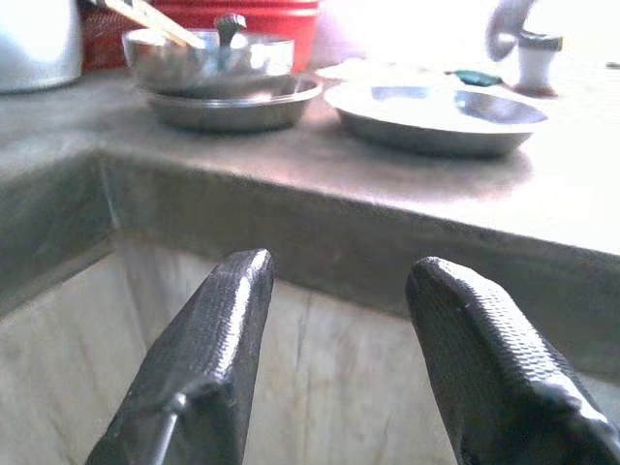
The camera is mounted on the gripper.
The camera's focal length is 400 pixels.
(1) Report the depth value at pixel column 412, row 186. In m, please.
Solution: 0.247 meters
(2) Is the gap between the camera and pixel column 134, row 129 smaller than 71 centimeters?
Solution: yes
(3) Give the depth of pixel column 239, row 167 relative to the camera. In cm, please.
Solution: 26.8 centimeters
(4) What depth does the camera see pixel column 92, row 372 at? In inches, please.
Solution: 14.0 inches
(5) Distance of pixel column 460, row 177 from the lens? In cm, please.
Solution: 26.2 centimeters
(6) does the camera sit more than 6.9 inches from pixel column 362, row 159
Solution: yes
